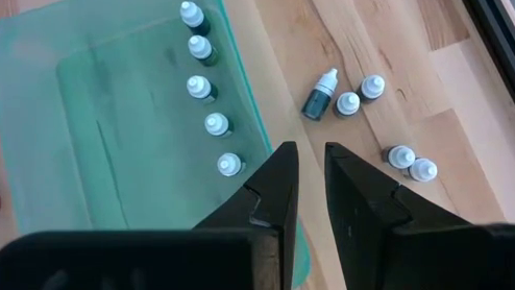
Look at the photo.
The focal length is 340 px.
(1) Measuring in pixels up from the bottom edge of the photo, is the small white-capped bottle at (201, 89) at a lesser height than the cap at (229, 163)?
Solution: no
(2) From the camera's perspective, should a hand pushing the small white-capped bottle at (201, 89) sideways toward the gripper start on its right or left side?
Solution: left
